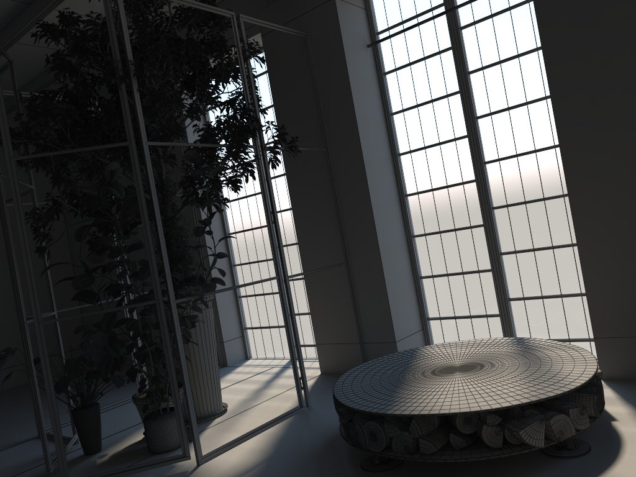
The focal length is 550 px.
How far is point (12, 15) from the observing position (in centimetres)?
590

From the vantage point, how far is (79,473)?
4.04 meters

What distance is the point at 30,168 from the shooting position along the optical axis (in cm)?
442

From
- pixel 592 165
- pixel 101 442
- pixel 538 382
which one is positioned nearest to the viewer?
pixel 538 382

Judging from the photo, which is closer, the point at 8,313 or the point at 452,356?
the point at 452,356

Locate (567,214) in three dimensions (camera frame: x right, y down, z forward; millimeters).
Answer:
(2101, -201, 4641)

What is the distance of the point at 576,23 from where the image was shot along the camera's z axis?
3.93 metres

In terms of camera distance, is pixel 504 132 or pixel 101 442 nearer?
pixel 101 442

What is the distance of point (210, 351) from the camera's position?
4901 millimetres

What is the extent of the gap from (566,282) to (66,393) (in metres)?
4.23

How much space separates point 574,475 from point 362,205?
3.04 m

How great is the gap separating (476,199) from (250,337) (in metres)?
3.59

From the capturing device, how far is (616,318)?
13.0ft

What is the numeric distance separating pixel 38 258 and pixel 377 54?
646 cm

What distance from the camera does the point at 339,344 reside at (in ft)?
18.4

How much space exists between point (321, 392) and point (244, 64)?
9.84 ft

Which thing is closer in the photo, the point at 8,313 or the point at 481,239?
the point at 481,239

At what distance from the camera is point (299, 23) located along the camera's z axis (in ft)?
18.0

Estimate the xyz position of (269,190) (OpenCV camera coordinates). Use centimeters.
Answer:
(-42, -41, 470)

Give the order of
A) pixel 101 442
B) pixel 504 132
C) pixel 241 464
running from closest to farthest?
pixel 241 464 → pixel 101 442 → pixel 504 132

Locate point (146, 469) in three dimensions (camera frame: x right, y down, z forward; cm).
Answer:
(-115, 155, 369)

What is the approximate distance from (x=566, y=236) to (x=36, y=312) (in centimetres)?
412

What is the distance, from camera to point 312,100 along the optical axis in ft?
18.0
